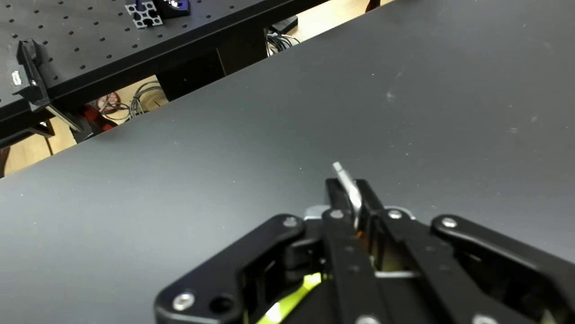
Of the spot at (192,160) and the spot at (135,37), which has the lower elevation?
spot at (192,160)
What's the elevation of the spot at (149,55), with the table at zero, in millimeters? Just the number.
22
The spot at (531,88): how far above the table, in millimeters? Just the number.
0
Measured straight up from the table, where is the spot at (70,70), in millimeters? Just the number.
32
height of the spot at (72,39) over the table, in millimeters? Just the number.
31
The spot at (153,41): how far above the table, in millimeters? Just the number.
30
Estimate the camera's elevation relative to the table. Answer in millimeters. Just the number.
306
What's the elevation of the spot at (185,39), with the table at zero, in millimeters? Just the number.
20
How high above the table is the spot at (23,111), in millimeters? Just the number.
18
